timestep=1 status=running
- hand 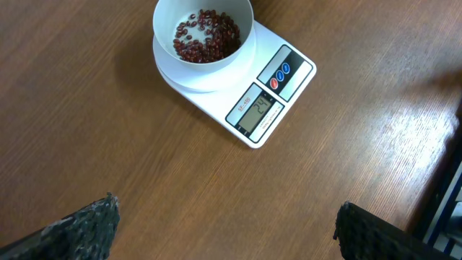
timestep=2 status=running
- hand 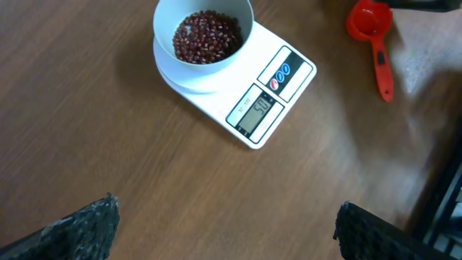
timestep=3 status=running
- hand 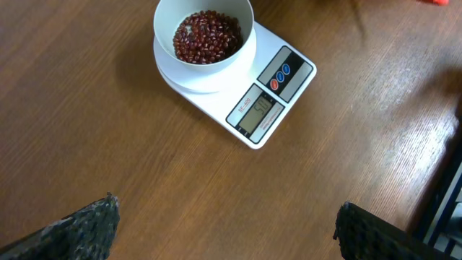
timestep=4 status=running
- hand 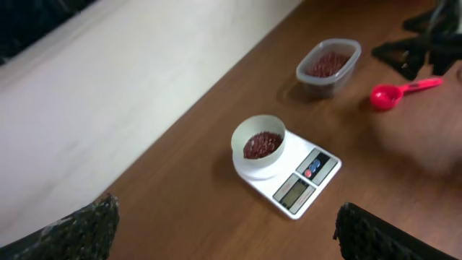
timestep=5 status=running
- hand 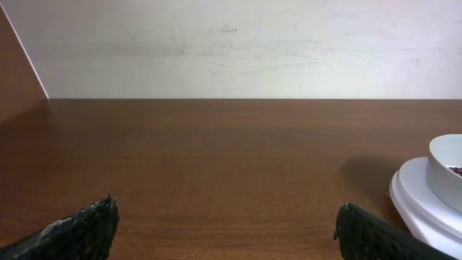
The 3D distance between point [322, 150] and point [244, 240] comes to 23.1 centimeters.
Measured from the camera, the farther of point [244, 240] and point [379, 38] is point [379, 38].
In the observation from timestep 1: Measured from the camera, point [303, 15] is 37.2 centimeters away.
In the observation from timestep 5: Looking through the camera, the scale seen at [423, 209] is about 25.7 centimeters away.
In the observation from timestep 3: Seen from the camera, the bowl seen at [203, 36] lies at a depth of 31.1 centimeters.
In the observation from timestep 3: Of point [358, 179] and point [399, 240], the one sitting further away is point [358, 179].
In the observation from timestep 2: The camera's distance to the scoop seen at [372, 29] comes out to 35.6 centimeters.
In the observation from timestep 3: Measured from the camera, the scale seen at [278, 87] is 33.1 centimeters away.
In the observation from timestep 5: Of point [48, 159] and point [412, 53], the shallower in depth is point [48, 159].
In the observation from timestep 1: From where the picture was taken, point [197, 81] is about 31.0 centimeters away.
